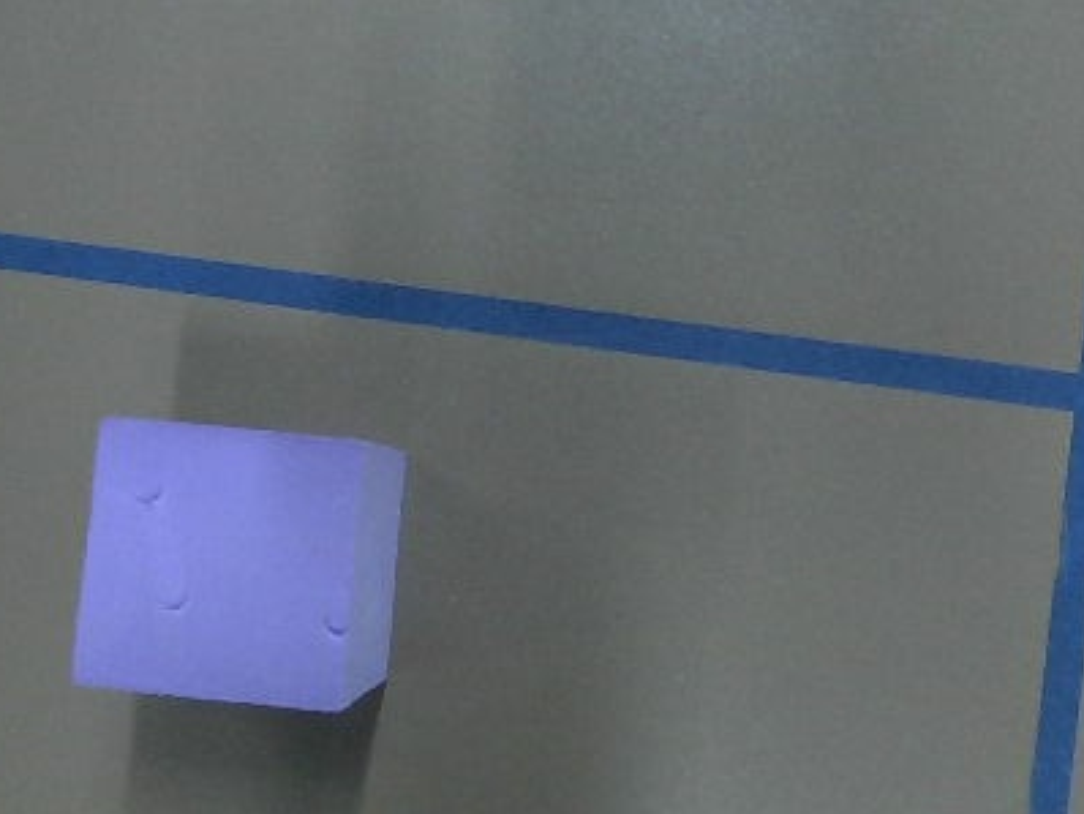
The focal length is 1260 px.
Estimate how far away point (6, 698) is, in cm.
34.7
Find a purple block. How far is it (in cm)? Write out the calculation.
Pixel: (241, 548)
Edges: (227, 699), (254, 430)
Size in pixels = √((254 − 227)² + (699 − 430)²) = 270 px
Actual size ≈ 6.1 cm
Distance from the camera = focal length × actual size / size in pixels = 1260 × 6.1 / 270 = 28.5 cm
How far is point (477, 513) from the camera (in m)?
0.343
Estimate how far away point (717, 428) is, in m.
0.342
